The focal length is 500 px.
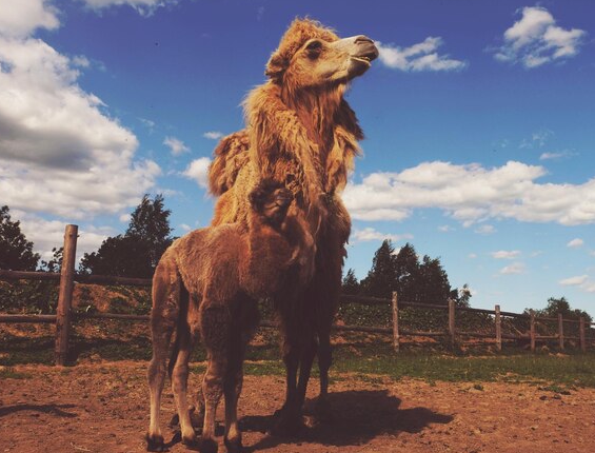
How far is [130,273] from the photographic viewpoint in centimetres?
3430

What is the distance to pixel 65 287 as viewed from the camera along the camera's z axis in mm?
10967

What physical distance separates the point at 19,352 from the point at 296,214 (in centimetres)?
906

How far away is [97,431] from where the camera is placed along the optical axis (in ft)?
15.7

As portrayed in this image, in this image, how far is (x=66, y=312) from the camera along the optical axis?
10790 mm

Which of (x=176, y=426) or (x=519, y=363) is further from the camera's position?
(x=519, y=363)

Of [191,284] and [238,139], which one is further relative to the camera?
[238,139]

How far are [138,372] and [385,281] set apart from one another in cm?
4327

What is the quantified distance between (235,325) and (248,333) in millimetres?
196

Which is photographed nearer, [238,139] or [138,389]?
[238,139]

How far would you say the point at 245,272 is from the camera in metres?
3.83

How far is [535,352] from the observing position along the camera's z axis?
21.3 m

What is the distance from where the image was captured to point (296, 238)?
3845mm

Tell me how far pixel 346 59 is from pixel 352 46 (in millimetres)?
145

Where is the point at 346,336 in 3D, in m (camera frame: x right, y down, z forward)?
(1.65, 3.66, 16.82)

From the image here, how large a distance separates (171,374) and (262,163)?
2080 millimetres

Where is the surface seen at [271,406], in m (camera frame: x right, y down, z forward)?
(-0.33, 2.28, 6.44)

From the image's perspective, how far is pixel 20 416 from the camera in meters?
5.23

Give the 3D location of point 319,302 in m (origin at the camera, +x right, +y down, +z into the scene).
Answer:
(0.22, 0.76, 5.05)

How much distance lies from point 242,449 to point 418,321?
1883cm

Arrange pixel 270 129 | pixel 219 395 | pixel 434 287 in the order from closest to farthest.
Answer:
1. pixel 219 395
2. pixel 270 129
3. pixel 434 287

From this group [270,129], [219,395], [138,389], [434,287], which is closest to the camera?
[219,395]

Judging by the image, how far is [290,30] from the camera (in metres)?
5.25
